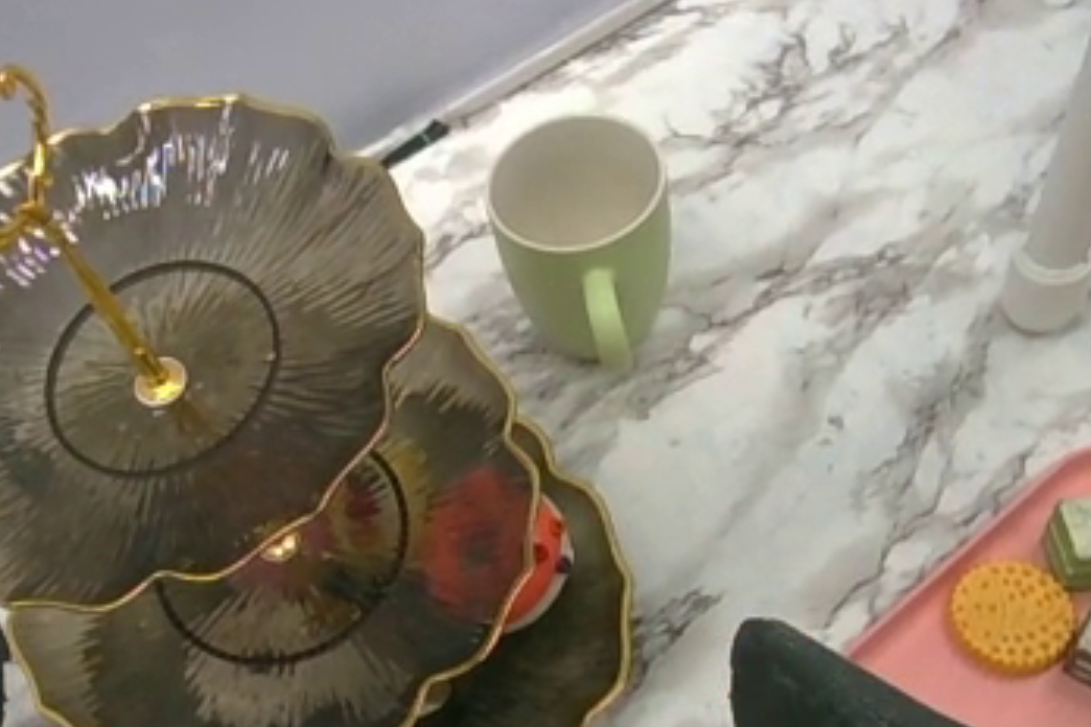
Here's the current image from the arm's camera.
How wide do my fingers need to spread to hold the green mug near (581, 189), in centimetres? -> 7.8
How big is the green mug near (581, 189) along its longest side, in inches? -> 4.4
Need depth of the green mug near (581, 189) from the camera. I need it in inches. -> 23.0
